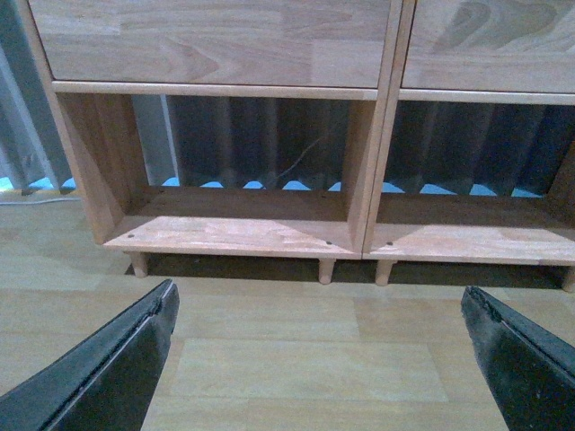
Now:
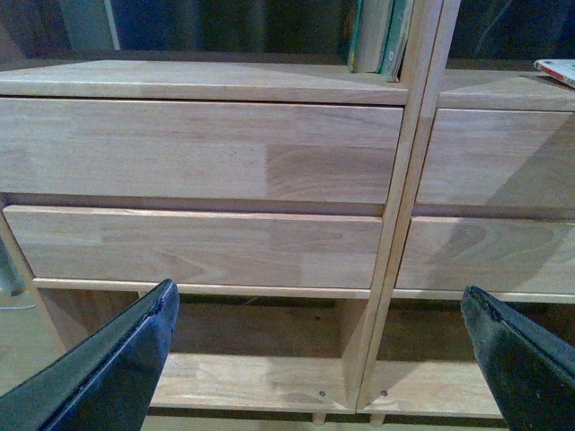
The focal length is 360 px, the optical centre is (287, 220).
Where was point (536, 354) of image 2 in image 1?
on the gripper
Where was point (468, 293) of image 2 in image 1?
on the gripper
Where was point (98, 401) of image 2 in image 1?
on the gripper
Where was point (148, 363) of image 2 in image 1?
on the gripper
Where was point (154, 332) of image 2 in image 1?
on the gripper
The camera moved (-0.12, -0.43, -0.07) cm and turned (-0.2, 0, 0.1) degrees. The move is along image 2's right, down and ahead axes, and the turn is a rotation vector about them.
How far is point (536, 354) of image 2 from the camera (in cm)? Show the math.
Match in image 1: it moves with the camera, so can't triangulate
Depth by eye: about 7.5 cm
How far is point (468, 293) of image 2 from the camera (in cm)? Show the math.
Match in image 1: it moves with the camera, so can't triangulate
Depth by eye: about 10.0 cm
